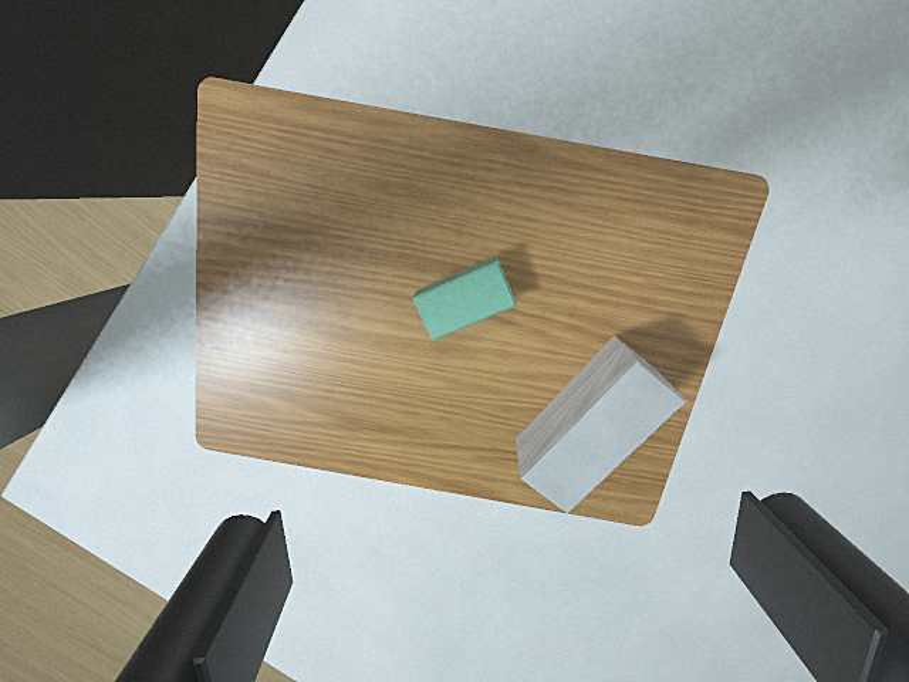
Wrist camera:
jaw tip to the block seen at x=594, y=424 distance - 0.18 m
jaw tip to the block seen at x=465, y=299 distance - 0.19 m
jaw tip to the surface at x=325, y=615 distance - 0.36 m
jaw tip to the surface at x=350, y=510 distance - 0.28 m
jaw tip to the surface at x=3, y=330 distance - 0.43 m
